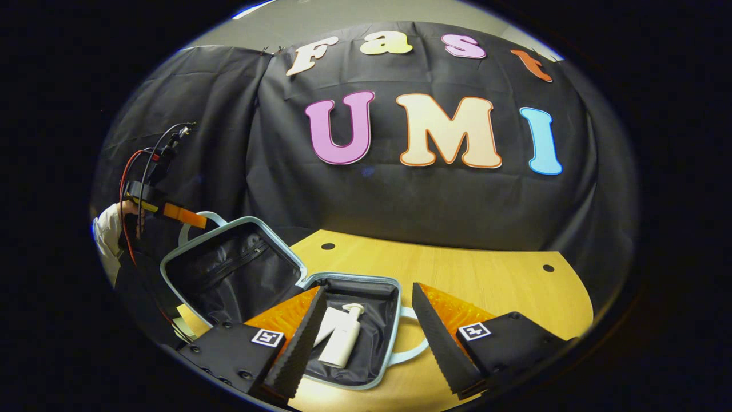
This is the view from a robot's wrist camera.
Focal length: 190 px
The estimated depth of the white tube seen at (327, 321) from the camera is 13.2 inches.
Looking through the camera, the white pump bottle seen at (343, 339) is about 10.7 inches away.
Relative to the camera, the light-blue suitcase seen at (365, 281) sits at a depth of 16.5 inches.
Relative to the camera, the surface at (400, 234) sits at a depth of 29.6 inches.
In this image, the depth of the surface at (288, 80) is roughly 26.3 inches.
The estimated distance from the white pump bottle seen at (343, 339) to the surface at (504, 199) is 28.5 inches.
